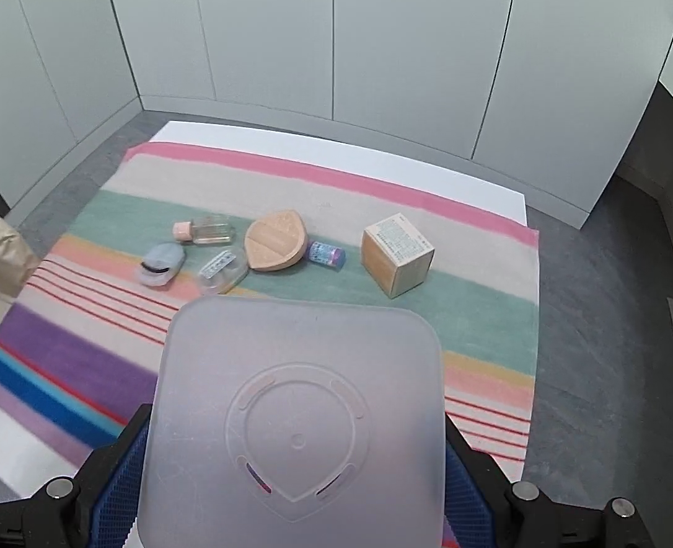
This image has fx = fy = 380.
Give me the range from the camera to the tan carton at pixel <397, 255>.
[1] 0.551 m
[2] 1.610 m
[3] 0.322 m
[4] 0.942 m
[3] 0.322 m
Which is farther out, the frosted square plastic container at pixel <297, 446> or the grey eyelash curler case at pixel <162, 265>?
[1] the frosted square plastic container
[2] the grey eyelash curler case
[2] the grey eyelash curler case
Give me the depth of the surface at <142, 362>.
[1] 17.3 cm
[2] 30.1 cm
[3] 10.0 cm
[2] 30.1 cm
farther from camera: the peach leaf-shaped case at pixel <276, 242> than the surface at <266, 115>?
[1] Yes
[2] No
[2] No
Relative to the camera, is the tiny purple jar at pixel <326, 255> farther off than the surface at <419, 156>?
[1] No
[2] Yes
[1] No
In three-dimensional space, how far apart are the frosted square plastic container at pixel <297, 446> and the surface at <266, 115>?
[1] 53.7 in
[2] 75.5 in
[1] 53.7 in
